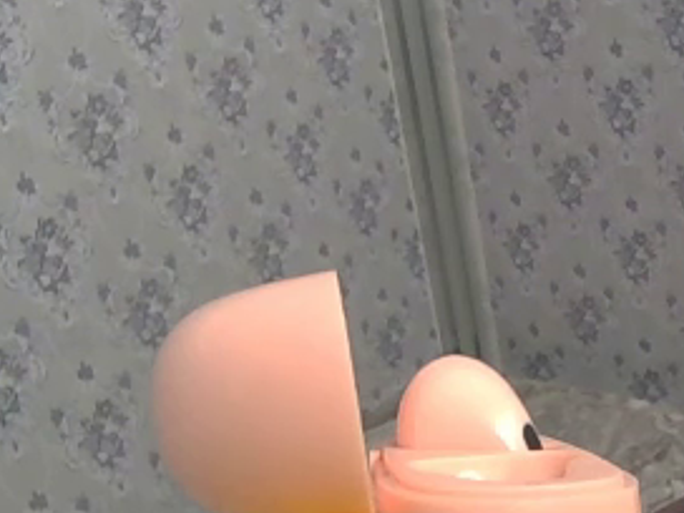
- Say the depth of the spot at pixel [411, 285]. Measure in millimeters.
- 935 millimeters.
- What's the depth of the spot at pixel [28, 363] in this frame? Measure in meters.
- 0.653 meters.
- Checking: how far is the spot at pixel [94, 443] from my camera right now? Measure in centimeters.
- 69.2 centimeters.
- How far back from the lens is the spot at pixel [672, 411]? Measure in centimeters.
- 75.8 centimeters.
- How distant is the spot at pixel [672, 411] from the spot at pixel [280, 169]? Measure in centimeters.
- 36.7 centimeters.
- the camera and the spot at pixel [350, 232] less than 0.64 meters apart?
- No.
